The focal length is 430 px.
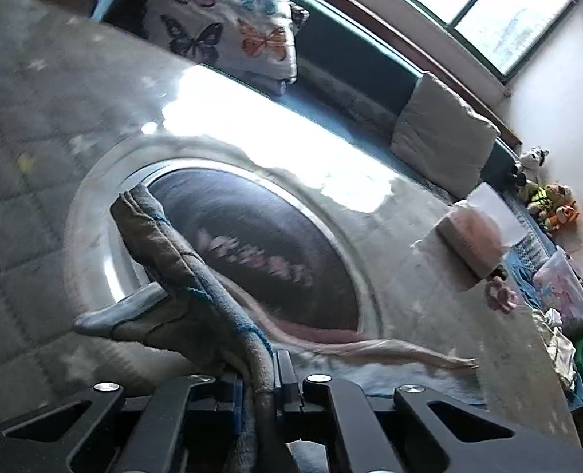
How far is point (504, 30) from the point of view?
2.61m

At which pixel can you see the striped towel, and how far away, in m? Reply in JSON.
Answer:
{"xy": [175, 278], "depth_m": 0.158}

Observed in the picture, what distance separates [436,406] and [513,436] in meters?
0.02

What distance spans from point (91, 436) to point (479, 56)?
10.895 ft

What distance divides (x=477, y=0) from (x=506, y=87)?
28.69 inches

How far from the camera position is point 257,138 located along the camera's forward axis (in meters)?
0.53

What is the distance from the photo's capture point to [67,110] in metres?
0.35

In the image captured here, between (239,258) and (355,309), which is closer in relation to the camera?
(239,258)

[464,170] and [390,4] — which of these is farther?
[390,4]

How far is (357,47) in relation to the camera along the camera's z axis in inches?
72.14

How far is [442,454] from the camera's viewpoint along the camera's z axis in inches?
2.64

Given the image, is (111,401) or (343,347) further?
(343,347)

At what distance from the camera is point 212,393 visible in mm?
105

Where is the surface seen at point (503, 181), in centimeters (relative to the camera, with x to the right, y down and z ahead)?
(128.5, -34.1, 234.1)

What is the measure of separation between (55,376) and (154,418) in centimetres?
16.3

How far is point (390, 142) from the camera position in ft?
6.69

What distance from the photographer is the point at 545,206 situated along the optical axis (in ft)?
7.18

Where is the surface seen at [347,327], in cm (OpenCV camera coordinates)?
(5.2, 8.3, 38.6)

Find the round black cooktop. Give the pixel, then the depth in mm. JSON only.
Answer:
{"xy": [255, 244], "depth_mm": 389}
